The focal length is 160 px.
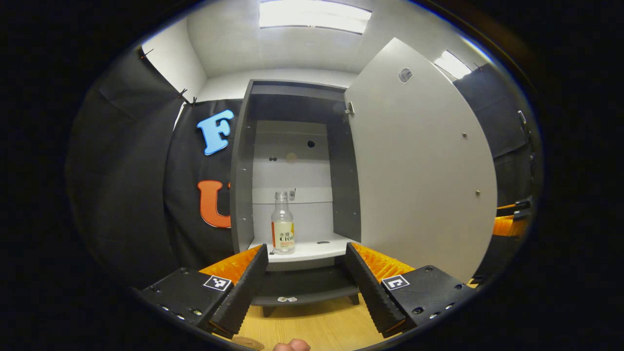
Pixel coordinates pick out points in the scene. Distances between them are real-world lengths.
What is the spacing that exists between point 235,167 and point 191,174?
616 millimetres

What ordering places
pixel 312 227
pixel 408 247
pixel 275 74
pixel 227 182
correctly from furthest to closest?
pixel 275 74 > pixel 227 182 > pixel 312 227 > pixel 408 247

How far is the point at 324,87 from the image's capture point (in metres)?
0.48

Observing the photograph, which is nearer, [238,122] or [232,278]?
[232,278]

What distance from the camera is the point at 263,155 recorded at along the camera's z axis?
62.7 centimetres

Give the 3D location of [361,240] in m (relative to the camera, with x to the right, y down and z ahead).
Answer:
(0.151, 0.216, 0.408)

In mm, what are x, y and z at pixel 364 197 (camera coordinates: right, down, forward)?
(151, 69, 409)

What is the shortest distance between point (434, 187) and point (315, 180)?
1.613ft

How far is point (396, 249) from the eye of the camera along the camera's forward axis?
10.45 inches

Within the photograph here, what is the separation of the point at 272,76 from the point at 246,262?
75.50 inches

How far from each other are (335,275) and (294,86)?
2.675ft

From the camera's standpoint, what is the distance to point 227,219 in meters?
0.71

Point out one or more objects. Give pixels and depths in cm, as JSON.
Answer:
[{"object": "open grey cabinet", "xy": [242, 195], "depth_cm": 39.6}, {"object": "pale label", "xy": [283, 236], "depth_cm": 36.9}]

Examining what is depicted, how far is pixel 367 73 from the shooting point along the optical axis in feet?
1.16

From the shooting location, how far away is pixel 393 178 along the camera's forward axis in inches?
11.96

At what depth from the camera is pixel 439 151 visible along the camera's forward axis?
0.19 m

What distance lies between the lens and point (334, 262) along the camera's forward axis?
581 millimetres

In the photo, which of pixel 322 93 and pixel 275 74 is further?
pixel 275 74
